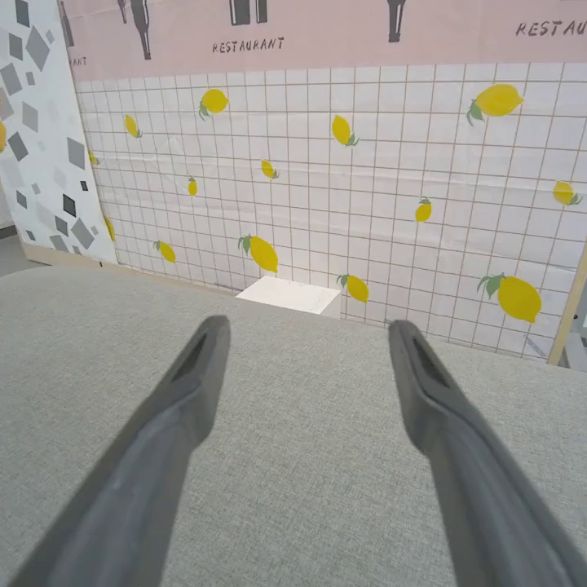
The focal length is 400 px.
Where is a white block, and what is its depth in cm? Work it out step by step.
Location: (278, 292)
Edges: (249, 286), (339, 304)
Apparent size = sqrt((339 - 249)^2 + (304 - 286)^2) = 92 px
Real size: about 23.0 cm
Depth = focal length * real size / apparent size = 400 * 23.0 / 92 = 100.0 cm
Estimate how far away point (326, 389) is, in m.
0.317
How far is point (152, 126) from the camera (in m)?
1.013
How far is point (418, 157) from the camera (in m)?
0.765
